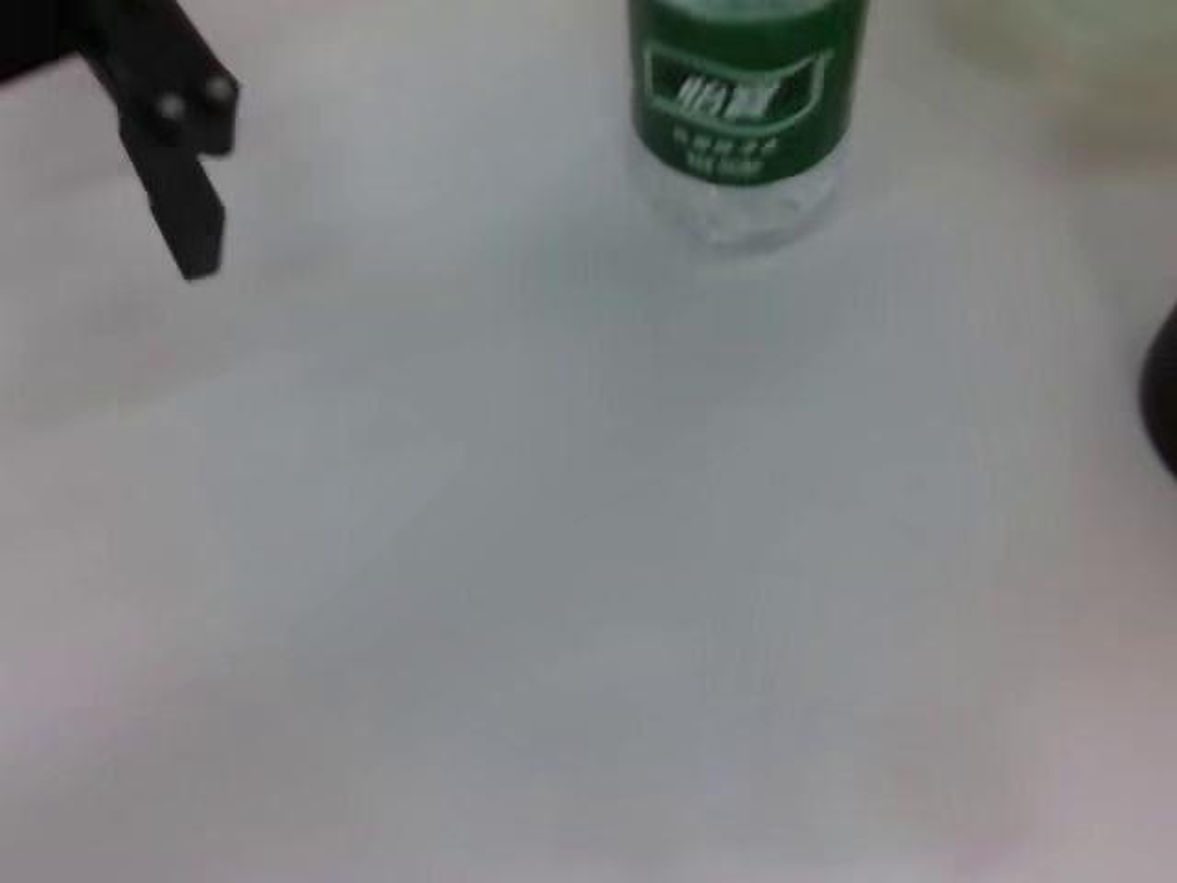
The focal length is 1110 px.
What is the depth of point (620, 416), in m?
0.296
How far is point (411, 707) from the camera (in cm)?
26.0
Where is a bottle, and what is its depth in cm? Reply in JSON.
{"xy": [742, 81], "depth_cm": 26.5}
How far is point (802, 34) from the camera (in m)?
0.254
